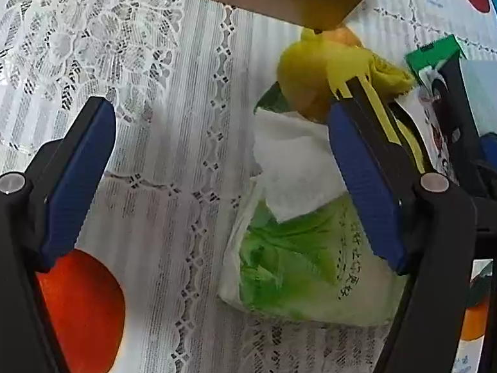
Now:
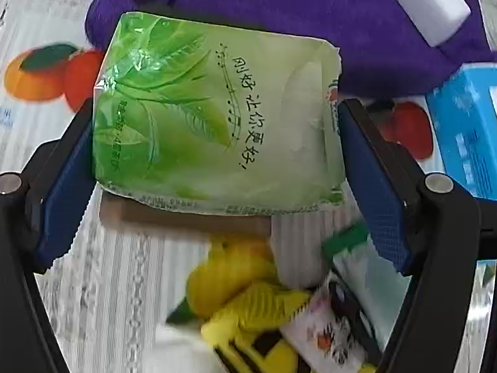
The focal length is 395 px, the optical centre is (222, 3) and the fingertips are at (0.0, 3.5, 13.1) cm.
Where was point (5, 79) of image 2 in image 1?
out of view
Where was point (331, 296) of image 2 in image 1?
[432, 100]
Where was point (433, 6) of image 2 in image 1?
out of view
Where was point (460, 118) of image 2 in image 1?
out of view
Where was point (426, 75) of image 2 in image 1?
out of view
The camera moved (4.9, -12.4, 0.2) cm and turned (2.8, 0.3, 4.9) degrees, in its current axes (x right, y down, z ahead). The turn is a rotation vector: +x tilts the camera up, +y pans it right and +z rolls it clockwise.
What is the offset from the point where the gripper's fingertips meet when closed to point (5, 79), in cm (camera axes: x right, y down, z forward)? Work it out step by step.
In image 1: out of view, so can't triangulate
Depth by eye ≈ 22.7 cm
Right of the camera ≈ -14.2 cm
Down from the camera ≈ 5.0 cm
Offset = (right, down, depth) − fingertips = (-14.2, 5.0, 22.7) − (0.0, 3.5, 13.1) = (-14.2, 1.5, 9.6) cm
Is that point where the fingertips would close? no
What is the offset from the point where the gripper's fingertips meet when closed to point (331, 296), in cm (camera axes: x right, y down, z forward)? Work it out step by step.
In image 1: (432, 100)
Lens distortion: too large to triangulate
Depth by eye ≈ 17.1 cm
Right of the camera ≈ 6.2 cm
Down from the camera ≈ 16.6 cm
Offset = (right, down, depth) − fingertips = (6.2, 16.6, 17.1) − (0.0, 3.5, 13.1) = (6.2, 13.1, 4.0) cm
Is that point where the fingertips would close? no
